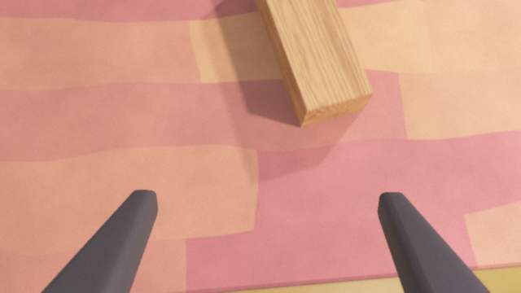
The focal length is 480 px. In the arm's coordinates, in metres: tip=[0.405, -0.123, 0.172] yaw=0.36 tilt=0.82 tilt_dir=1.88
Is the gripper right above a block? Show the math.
Block: at (315, 59)
Spot straight below the gripper: (250, 263)
Gap right in the image ≈ 0.041 m
Gap up in the image ≈ 0.134 m
Image right, in the arm's axes = (cos(yaw), sin(yaw)) = (cos(0.36), sin(0.36)) = (0.936, 0.352)
Image up, in the arm's axes = (-sin(yaw), cos(yaw)) = (-0.352, 0.936)
Move = gap right · image right + gap up · image up = 0.041 · (0.936, 0.352) + 0.134 · (-0.352, 0.936) = (-0.009, 0.140) m
Goal = tip + move = (0.405, -0.123) + (-0.009, 0.140) = (0.396, 0.017) m
Distance to move = √((-0.009)² + 0.140²) = 0.140 m
Lined up (within 0.02 m)? 0.140 ≥ 0.02, so no
